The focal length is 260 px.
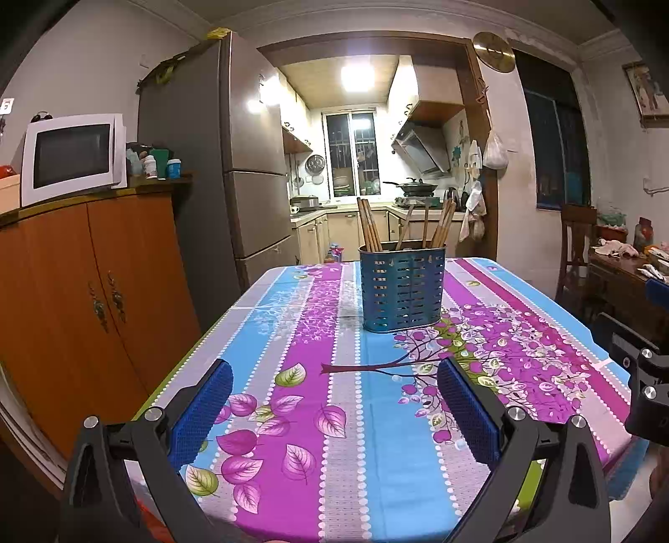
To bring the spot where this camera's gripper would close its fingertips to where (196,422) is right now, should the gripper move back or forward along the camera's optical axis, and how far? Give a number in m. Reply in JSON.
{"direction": "back", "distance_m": 0.059}

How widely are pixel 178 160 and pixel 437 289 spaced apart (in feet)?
3.299

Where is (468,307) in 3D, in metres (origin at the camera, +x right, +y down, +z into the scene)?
(0.282, 0.048, 0.483)

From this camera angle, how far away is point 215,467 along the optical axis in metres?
0.200

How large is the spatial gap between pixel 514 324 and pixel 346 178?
3641 millimetres

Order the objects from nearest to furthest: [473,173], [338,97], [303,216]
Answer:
[473,173] < [303,216] < [338,97]

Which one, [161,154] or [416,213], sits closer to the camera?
[161,154]

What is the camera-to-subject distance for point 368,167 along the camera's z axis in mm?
3560

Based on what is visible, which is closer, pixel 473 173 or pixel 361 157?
pixel 473 173

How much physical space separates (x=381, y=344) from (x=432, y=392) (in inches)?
5.18

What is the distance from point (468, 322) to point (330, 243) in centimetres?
302.0

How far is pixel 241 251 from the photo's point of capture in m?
0.969

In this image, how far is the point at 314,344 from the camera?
42.0 centimetres

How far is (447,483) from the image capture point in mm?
166

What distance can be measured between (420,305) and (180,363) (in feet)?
1.421

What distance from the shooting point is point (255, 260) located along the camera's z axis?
1.053 m

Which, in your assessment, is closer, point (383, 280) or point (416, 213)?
point (383, 280)

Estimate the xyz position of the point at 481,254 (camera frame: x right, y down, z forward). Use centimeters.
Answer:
(107.6, -22.2, 165.3)

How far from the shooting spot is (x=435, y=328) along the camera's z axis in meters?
0.426

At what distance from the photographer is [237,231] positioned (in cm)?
94.2

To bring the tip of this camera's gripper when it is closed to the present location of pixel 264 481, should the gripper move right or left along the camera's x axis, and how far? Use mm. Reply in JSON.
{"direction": "left", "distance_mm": 66}

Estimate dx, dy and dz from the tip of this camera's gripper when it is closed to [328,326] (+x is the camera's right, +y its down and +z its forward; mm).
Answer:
(-9, 44, 345)

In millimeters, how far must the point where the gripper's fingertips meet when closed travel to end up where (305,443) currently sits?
174

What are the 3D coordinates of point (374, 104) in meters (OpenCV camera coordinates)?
(0.589, -2.622, 3.054)

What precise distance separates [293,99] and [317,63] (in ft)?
2.085

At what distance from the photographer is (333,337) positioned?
43.9 cm

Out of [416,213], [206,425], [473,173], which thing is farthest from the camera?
[416,213]
